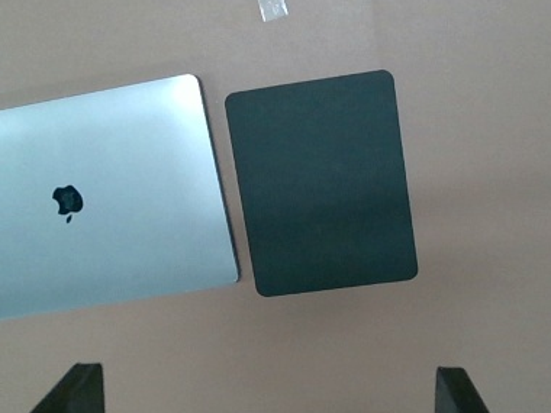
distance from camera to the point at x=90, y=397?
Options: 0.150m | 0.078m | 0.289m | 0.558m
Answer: 0.150m
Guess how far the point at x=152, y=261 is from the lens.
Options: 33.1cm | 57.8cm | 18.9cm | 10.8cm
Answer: 57.8cm
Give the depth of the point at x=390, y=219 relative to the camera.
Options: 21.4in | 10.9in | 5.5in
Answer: 21.4in
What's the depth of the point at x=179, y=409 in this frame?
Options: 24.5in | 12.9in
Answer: 24.5in
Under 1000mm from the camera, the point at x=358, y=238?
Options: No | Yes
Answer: Yes
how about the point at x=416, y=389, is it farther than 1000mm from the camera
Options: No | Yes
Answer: No
